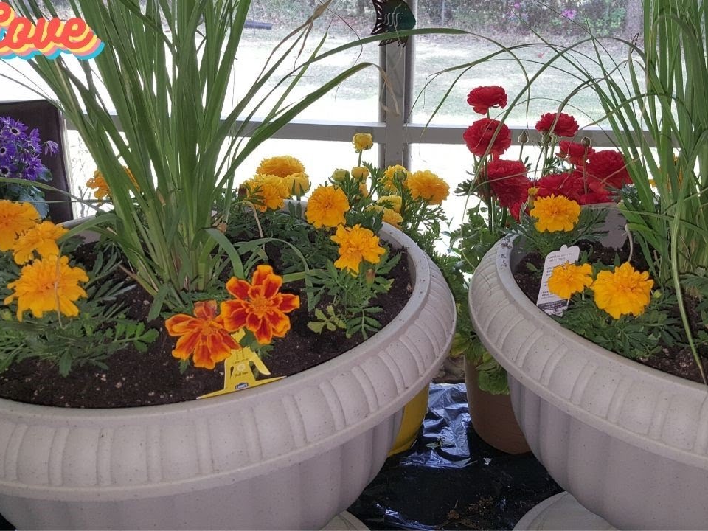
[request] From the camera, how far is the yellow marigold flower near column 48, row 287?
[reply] 645 mm
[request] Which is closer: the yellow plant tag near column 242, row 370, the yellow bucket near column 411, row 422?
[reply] The yellow plant tag
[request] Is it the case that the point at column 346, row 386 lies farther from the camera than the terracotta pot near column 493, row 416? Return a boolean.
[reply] False
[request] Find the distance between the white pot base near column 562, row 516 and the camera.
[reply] 889 mm
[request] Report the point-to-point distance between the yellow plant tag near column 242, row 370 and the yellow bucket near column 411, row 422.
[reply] 316 mm
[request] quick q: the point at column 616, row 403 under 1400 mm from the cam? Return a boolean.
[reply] True
